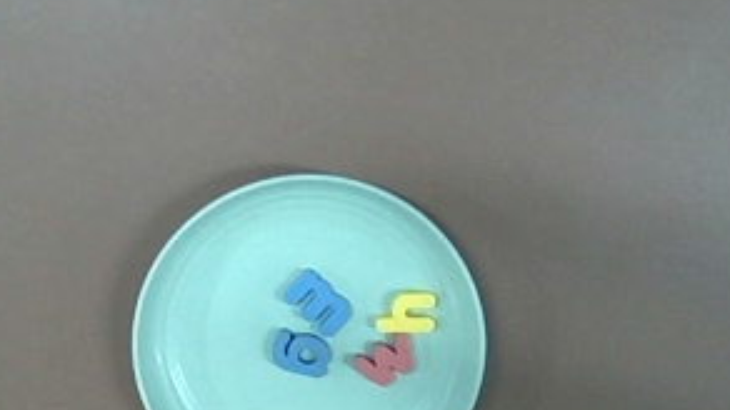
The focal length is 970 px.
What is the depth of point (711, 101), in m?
0.545
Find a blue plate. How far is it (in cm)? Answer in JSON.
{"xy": [228, 353], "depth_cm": 57.3}
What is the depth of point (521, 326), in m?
0.570
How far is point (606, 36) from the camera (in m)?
0.539
